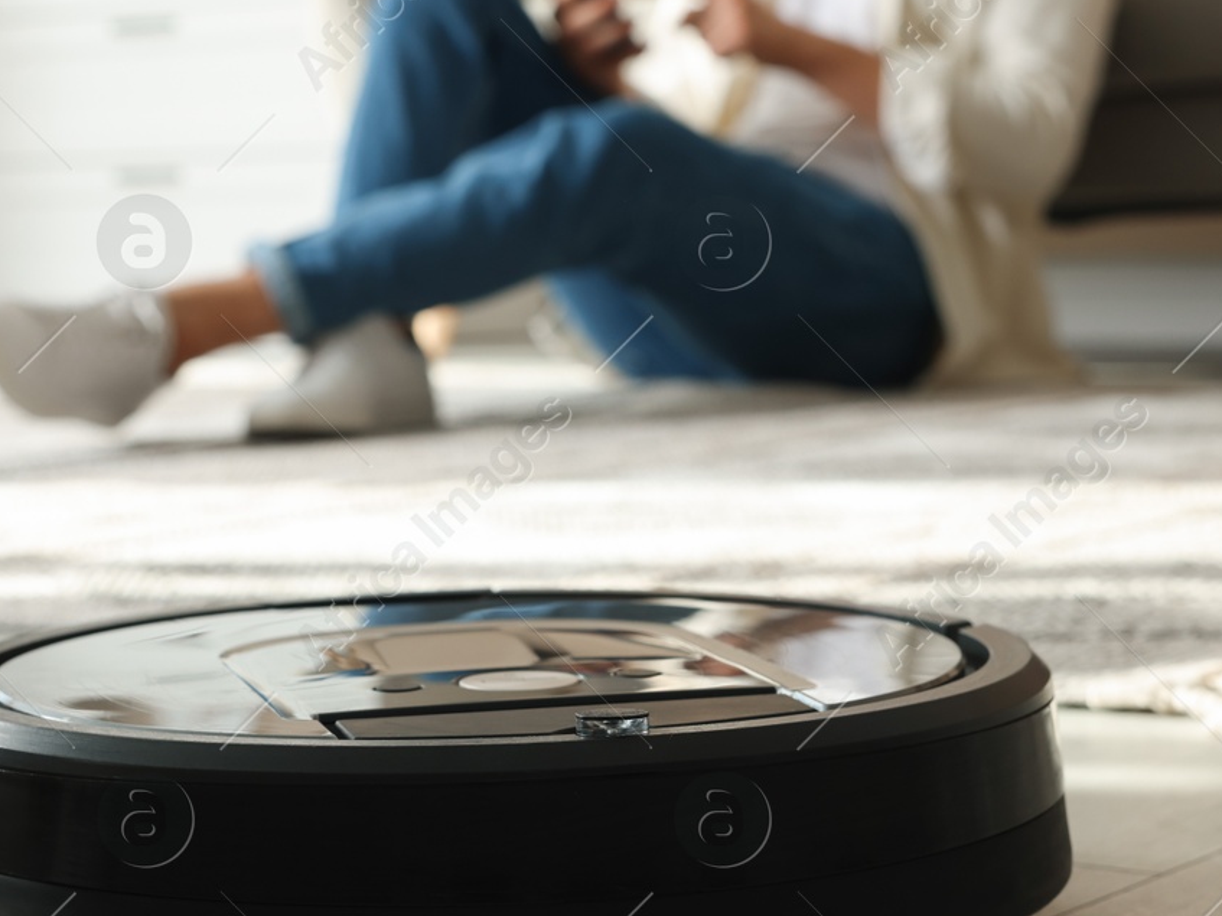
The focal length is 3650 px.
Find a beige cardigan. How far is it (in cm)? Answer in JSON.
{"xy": [941, 62], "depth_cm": 413.8}
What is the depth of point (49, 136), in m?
5.717
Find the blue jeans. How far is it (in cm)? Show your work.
Location: (590, 212)
Endpoints: (354, 130), (937, 332)
Apparent size = sqrt((937 - 354)^2 + (332 - 130)^2) = 617 px
True size ≈ 68.1 cm
Depth = focal length * true size / apparent size = 3650 * 68.1 / 617 = 402.9 cm
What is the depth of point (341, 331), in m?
3.900
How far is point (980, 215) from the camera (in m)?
4.284
